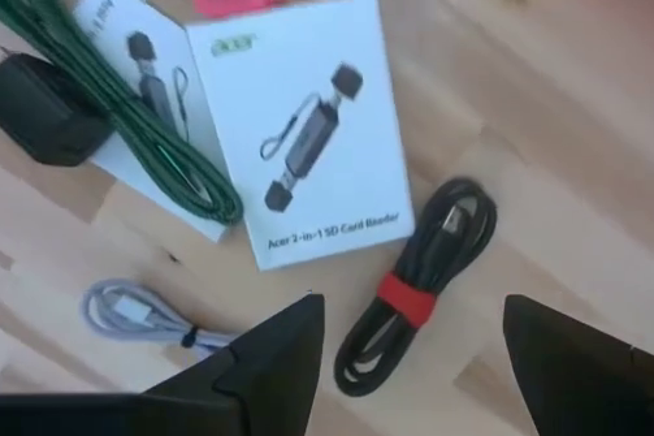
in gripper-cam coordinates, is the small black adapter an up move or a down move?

Up

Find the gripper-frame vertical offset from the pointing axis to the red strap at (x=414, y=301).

51 mm down

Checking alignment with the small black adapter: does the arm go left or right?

Left

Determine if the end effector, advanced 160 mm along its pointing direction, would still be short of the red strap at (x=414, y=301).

No

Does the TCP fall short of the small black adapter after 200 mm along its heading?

No

